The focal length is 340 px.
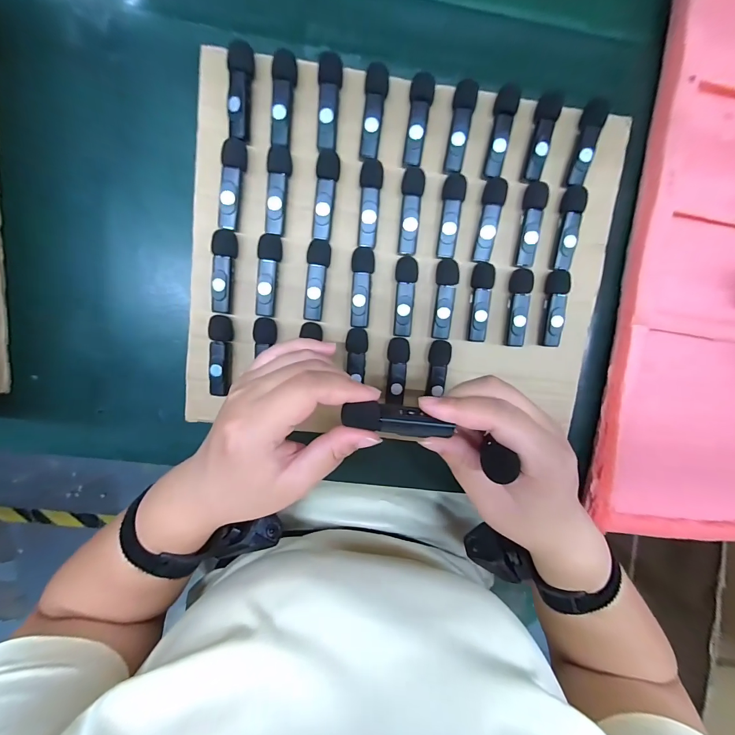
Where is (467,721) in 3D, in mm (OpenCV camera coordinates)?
(52, 185, 179)

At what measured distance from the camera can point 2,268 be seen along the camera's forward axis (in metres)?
0.275

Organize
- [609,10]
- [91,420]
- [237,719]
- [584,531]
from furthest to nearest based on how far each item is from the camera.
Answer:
[609,10] → [91,420] → [584,531] → [237,719]

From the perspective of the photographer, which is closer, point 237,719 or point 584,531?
point 237,719

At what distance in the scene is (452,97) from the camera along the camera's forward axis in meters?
0.269

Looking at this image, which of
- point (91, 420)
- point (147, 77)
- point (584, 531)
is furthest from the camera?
point (91, 420)

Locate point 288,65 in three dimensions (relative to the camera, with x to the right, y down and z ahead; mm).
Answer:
(-59, -225, 255)

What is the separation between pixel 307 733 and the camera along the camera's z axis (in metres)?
0.168

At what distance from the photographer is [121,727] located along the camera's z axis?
0.519 ft

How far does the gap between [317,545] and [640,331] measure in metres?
0.325

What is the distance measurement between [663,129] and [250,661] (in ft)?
1.529

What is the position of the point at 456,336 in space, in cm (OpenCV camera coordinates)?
(7.9, -2.8, 30.5)

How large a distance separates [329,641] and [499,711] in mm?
97

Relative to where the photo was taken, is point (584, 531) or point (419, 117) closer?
point (584, 531)

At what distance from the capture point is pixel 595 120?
271 mm

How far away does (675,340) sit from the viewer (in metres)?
0.300

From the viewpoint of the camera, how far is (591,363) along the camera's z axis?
32.4 cm

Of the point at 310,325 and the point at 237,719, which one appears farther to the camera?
the point at 310,325

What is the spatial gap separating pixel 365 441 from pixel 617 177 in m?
0.316

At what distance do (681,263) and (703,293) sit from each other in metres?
0.038

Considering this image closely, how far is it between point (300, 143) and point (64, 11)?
190 millimetres

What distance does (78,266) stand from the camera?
28.2 centimetres

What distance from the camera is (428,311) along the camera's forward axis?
0.302m
